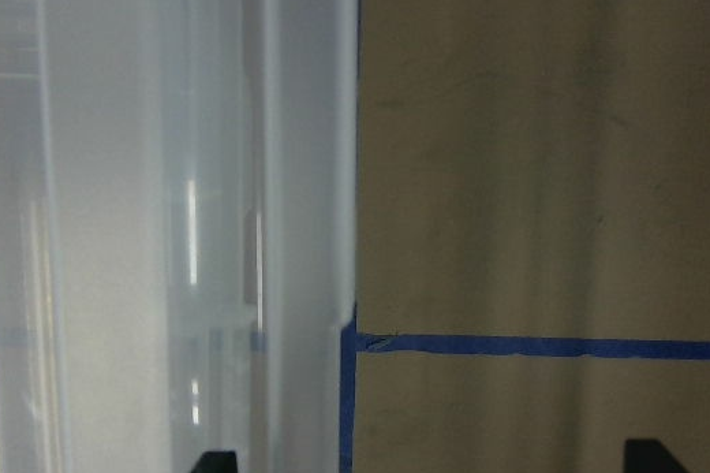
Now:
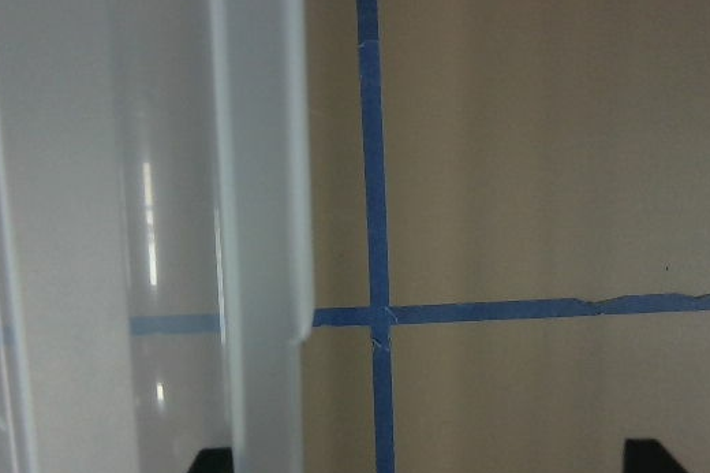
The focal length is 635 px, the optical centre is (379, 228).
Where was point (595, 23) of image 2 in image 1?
out of view
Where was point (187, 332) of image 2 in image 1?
[616, 357]
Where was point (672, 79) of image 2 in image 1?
out of view
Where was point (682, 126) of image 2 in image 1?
out of view
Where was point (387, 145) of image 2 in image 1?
out of view
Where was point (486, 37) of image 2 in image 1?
out of view
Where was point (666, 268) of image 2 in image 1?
out of view
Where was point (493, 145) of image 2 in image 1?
out of view
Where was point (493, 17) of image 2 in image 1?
out of view
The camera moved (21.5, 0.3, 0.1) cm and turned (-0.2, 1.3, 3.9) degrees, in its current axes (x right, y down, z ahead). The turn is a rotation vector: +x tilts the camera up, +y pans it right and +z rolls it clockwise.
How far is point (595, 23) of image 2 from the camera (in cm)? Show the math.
In image 1: out of view, so can't triangulate
Depth ~ 30.5 cm
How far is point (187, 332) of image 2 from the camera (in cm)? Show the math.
In image 1: (616, 357)
Lens distortion: small
With the camera's turn undone = (616, 357) rotated by (0.2, -1.3, -3.9) degrees = (608, 338)
Disparity in x = 608 - 187 = 421 px
Pixels from centre = 608 - 379 = 229 px
Depth = (focal length * move right - pixels from centre * move ahead) / disparity = (635 * 21.5 - 229 * 0.1) / 421 = (13652.5 - 22.9) / 421 = 13629.6 / 421 = 32.4 cm
